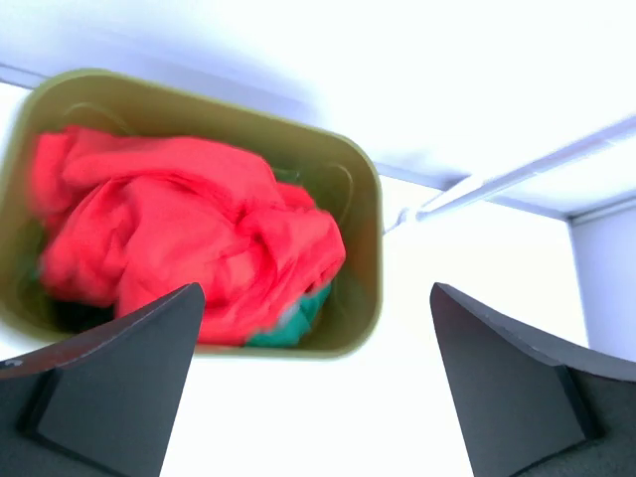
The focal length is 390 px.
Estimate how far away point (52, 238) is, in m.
0.39
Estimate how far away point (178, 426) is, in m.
0.48
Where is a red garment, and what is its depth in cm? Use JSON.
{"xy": [146, 216], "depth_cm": 36.4}
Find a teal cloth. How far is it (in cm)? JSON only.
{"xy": [296, 320], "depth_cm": 50.6}
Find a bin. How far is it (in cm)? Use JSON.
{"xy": [102, 99], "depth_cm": 42.6}
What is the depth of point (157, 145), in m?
0.41
